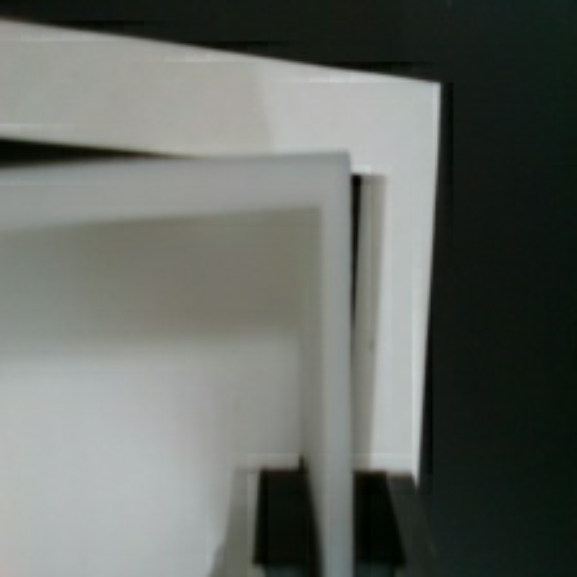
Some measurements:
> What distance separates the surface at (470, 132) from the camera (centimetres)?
The surface at (470, 132) sits about 19 cm away.
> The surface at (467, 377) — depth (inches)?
8 in or so.
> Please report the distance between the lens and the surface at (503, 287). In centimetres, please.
I'd estimate 20 cm.
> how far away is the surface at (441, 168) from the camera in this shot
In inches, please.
That's 7 in.
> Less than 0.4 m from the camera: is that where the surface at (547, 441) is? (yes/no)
yes
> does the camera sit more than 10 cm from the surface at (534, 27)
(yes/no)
yes
